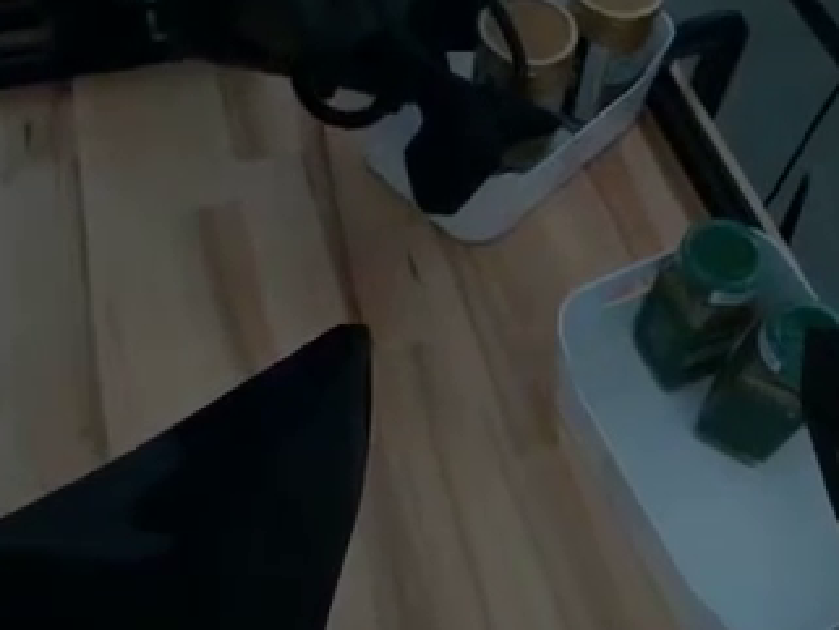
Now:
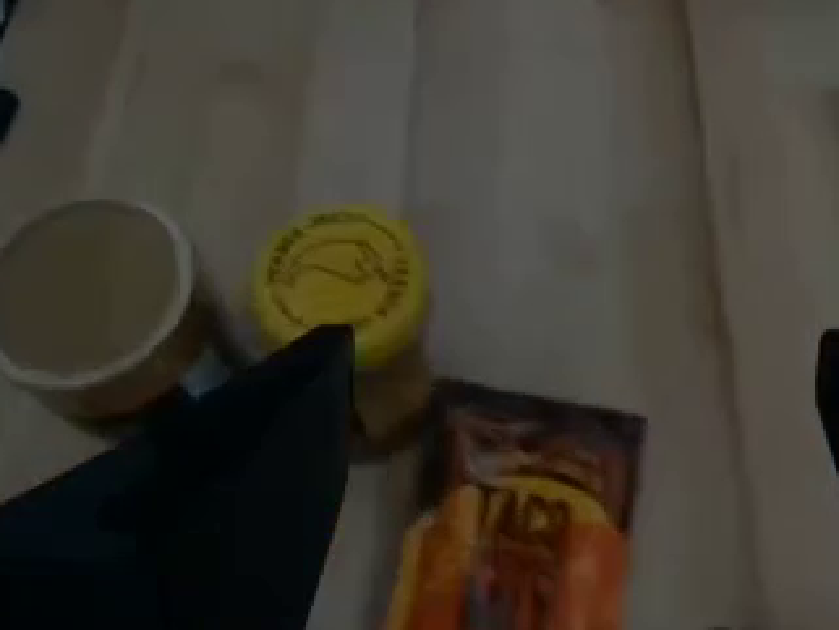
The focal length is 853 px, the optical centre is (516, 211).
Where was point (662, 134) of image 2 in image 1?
[54, 284]
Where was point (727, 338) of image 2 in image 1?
[104, 437]
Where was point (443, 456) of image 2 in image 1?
out of view
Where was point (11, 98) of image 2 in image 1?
out of view
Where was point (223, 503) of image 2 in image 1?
on the gripper
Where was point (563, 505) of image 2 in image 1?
out of view
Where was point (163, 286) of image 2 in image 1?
out of view
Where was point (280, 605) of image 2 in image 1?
on the gripper
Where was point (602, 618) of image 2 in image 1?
out of view
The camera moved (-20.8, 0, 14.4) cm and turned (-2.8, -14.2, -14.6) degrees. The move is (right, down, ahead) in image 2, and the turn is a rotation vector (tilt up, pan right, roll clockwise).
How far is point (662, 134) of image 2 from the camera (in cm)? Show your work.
Same point in image 1: (54, 284)
Lens distortion: small
With the camera's turn undone = (54, 284) rotated by (2.8, 14.2, 14.6) degrees = (300, 155)
Disparity in x = 300 − 662 = -362 px
Pixels from centre = 300 − 516 = -216 px
Depth = (focal length × move right − pixels from centre × move ahead) ÷ disparity = (853 × (-20.8) − (-216) × 14.4) ÷ (-362) = (-17742.4 − (-3110.4)) ÷ (-362) = -14632 ÷ (-362) = 40.4 cm
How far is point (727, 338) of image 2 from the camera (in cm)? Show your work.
Same point in image 1: (104, 437)
Lens distortion: small
With the camera's turn undone = (104, 437) rotated by (2.8, 14.2, 14.6) degrees = (308, 301)
Disparity in x = 308 − 727 = -419 px
Pixels from centre = 308 − 516 = -208 px
Depth = (focal length × move right − pixels from centre × move ahead) ÷ disparity = (853 × (-20.8) − (-208) × 14.4) ÷ (-419) = (-17742.4 − (-2995.2)) ÷ (-419) = -14747.2 ÷ (-419) = 35.2 cm
